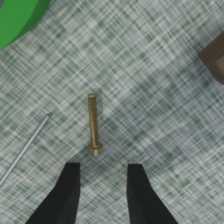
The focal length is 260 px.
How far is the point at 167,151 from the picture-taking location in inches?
6.87

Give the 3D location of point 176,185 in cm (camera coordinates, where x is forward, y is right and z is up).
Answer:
(18.7, 4.6, -5.3)

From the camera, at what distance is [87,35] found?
0.455 feet

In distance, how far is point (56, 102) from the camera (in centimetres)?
15.2

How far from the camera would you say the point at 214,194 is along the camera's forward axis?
0.195 metres

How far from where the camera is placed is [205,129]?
171mm

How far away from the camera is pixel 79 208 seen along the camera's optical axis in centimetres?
18.5

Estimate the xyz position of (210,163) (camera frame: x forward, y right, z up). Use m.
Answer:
(0.183, 0.069, -0.036)

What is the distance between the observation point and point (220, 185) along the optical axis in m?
0.192

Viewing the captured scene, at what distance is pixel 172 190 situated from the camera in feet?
0.620

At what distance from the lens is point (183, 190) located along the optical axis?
0.624ft

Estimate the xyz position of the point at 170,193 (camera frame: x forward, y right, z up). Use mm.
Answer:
(190, 42, -59)
